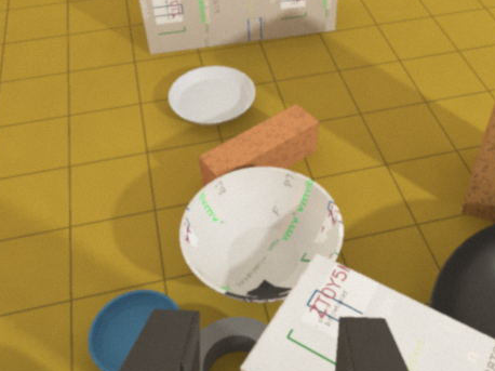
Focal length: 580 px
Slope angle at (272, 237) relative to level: 0°
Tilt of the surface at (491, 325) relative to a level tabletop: 29°
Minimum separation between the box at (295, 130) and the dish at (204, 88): 3.2 centimetres
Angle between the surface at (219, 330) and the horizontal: 0°
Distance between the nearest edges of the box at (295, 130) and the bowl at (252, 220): 0.6 centimetres
